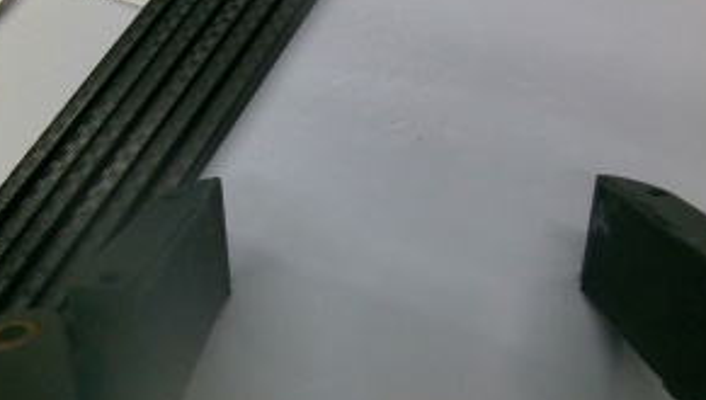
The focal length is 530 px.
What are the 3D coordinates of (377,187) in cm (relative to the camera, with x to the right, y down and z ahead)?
(0.5, -0.3, 11.4)

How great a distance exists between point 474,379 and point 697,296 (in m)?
0.043

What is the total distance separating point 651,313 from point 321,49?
9.3cm

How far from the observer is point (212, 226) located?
0.280 ft

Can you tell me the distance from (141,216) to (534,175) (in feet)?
0.264

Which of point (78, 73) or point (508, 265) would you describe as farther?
point (78, 73)

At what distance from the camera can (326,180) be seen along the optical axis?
0.379 feet

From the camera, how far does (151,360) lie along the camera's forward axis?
6.6cm

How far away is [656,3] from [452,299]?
100 millimetres

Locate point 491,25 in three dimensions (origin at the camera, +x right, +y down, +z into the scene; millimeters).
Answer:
(36, -45, 134)

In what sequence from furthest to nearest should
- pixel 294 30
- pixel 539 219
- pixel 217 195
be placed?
pixel 294 30 → pixel 539 219 → pixel 217 195

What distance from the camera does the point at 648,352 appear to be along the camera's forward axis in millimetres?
75

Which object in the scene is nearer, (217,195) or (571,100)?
(217,195)

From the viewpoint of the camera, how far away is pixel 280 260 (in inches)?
4.25

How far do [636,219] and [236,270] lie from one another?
0.073m

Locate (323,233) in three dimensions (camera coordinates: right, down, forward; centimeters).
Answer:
(-0.6, 0.7, 11.0)

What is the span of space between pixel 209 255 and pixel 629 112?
3.90 inches

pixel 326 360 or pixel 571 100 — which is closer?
pixel 326 360

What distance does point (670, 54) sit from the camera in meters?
0.128

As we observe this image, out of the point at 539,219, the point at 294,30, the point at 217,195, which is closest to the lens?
the point at 217,195

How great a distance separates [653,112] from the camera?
121 mm

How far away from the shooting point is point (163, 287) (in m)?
0.069

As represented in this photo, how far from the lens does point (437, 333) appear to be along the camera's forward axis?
101 mm
